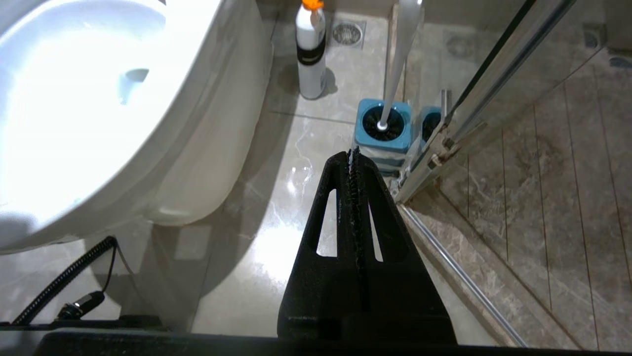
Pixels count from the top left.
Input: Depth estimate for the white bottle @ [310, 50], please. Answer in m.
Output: 0.665 m.
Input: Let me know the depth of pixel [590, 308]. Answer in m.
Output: 0.608 m.
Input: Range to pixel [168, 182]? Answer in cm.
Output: 47.3 cm.
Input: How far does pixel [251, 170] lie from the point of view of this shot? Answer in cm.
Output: 74.9 cm.
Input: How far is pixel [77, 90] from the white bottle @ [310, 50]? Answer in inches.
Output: 16.9 in.
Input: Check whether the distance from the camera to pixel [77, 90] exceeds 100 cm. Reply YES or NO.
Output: NO.
